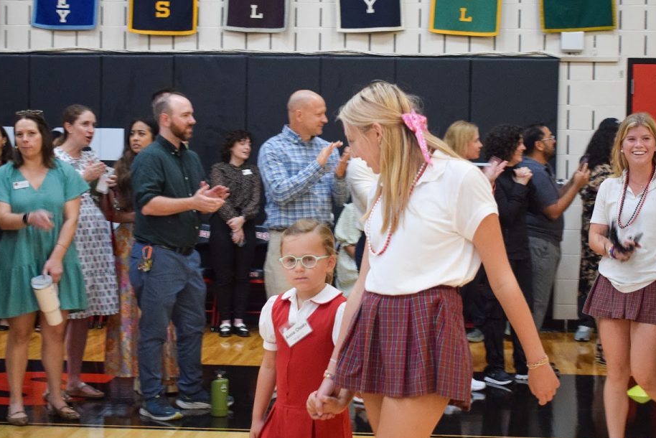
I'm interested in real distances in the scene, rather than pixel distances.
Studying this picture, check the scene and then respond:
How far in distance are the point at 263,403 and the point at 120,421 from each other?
7.85 ft

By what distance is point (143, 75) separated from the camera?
27.3ft

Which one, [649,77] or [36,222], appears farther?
[649,77]

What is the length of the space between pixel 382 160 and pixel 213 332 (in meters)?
5.57

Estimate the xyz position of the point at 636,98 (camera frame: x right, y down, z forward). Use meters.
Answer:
(2.73, -1.07, 8.01)

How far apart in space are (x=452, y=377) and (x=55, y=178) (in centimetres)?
327

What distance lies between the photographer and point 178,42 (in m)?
8.40

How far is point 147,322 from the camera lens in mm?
4872

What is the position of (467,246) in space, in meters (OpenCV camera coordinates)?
(0.37, 0.07, 2.39)

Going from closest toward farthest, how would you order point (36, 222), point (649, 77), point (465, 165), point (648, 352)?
1. point (465, 165)
2. point (648, 352)
3. point (36, 222)
4. point (649, 77)

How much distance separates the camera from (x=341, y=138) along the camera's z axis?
26.5 feet

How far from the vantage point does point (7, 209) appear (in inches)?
189

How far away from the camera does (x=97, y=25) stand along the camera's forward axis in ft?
27.8

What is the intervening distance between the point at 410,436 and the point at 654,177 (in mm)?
2203

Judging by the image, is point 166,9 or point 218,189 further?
point 166,9

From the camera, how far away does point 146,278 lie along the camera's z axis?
4833mm

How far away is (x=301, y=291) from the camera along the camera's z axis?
9.73 feet

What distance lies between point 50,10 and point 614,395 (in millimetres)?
6419

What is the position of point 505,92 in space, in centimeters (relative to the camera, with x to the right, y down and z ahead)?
(157, -112, 802)

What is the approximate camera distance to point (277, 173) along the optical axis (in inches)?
208

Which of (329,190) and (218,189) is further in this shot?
(329,190)

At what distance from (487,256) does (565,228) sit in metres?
6.00

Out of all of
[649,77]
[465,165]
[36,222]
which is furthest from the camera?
[649,77]
